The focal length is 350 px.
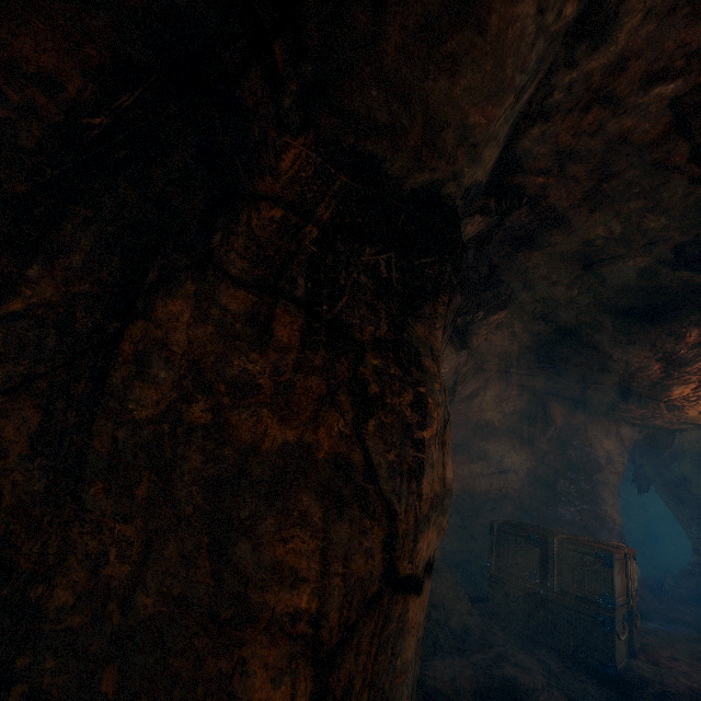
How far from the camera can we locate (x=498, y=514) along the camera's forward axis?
431 inches

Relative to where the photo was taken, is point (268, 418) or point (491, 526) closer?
point (268, 418)

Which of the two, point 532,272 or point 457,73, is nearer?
point 457,73

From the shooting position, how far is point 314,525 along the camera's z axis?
193 centimetres

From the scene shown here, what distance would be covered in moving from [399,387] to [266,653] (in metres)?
1.59

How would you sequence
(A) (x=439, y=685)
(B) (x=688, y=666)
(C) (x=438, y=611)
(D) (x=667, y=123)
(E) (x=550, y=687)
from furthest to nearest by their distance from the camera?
(B) (x=688, y=666)
(C) (x=438, y=611)
(E) (x=550, y=687)
(A) (x=439, y=685)
(D) (x=667, y=123)

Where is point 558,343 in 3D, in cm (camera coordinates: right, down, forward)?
(387, -13, 653)

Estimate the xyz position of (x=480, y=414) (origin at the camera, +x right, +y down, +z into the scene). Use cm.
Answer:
(374, 185, 1010)

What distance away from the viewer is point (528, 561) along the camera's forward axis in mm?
6578

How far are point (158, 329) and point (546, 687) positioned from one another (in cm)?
634

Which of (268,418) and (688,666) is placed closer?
(268,418)

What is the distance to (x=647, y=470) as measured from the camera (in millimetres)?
14438

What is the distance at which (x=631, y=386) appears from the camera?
6434mm

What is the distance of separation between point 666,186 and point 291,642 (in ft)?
15.2

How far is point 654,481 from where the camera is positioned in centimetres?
1434

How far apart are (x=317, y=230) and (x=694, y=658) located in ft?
34.1

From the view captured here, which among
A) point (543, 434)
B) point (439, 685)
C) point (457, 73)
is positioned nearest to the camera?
point (457, 73)

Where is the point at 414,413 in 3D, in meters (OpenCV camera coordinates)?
(0.43, 0.43, 2.38)

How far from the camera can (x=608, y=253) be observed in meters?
4.15

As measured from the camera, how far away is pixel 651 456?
14.1m

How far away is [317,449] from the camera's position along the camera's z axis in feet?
6.89

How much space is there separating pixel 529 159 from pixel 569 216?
0.92m

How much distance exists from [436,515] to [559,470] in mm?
10899
